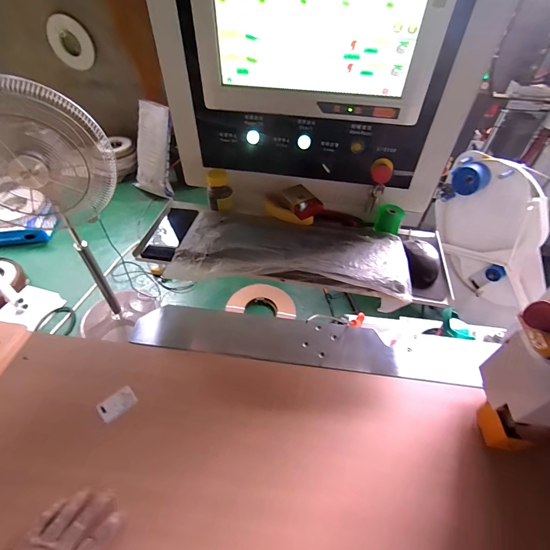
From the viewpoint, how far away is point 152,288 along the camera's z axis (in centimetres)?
190.4

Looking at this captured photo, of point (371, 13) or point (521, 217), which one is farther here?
point (521, 217)

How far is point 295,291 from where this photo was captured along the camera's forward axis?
6.359 feet

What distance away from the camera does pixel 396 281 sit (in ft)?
1.852

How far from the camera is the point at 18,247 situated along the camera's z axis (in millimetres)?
2110

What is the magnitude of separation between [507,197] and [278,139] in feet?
3.837

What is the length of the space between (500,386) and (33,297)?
215.5cm

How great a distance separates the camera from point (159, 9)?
21.64 inches

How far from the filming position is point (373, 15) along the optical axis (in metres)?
0.500

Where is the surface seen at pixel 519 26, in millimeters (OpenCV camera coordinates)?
(1222, -1242, 1550)

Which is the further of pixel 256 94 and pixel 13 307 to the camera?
pixel 13 307

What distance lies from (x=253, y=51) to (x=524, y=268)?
1.468 m

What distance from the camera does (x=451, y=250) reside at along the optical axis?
1.646m

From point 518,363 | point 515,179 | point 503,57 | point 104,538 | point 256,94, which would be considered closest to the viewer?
point 104,538

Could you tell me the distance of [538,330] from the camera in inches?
16.71

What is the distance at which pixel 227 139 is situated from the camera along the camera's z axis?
703 millimetres

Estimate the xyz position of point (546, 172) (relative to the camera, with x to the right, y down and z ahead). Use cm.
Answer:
(161.1, -60.5, 183.9)

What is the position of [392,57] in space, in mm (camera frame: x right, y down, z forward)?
(202, -375, 534)

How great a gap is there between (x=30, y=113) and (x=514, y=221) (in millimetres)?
1882

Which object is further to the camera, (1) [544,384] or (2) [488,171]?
(2) [488,171]

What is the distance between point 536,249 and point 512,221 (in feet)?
0.498

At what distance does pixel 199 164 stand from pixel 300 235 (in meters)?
0.312

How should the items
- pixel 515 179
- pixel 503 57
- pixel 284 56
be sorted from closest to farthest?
pixel 284 56 < pixel 515 179 < pixel 503 57
